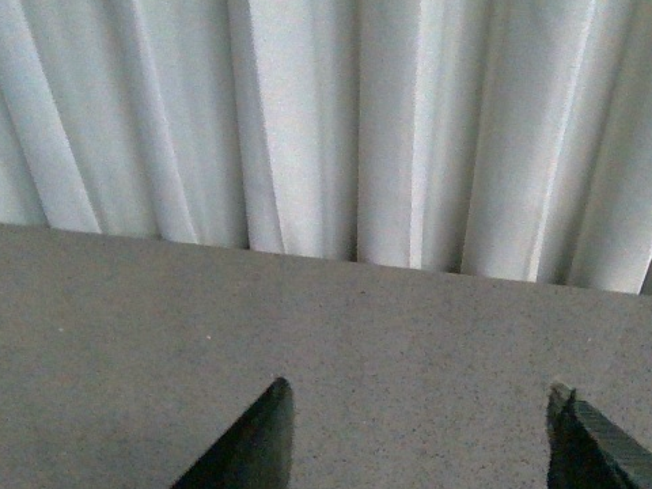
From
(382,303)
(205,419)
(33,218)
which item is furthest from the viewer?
(33,218)

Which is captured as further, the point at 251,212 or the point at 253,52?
the point at 251,212

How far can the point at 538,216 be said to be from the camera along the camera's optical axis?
1.962 feet

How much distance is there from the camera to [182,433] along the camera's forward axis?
0.44 meters

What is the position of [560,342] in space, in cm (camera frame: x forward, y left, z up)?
(54.2, -24.4, -10.2)

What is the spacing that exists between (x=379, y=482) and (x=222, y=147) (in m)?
0.42

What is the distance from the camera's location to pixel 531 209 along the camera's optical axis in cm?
59.0

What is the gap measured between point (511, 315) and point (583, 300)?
0.324 ft

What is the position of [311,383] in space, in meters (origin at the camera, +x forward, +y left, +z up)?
(0.494, 0.013, -0.128)

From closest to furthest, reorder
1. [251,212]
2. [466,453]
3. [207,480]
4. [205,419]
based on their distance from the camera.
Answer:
1. [207,480]
2. [466,453]
3. [205,419]
4. [251,212]

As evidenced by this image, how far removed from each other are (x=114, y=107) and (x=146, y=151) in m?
0.06

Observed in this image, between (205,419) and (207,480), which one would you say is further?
(205,419)

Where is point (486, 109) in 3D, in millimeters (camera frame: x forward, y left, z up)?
(562, -167, 140)

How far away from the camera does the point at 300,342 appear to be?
21.57 inches

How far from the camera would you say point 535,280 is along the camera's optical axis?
0.66 m

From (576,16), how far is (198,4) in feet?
1.19

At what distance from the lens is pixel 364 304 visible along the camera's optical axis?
1.994 feet

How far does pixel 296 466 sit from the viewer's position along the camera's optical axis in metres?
0.41

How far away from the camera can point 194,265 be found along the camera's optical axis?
27.13 inches

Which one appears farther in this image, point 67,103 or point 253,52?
point 67,103

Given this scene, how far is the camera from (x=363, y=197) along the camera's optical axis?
0.64 m

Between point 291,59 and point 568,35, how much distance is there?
265 millimetres

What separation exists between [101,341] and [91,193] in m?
0.24
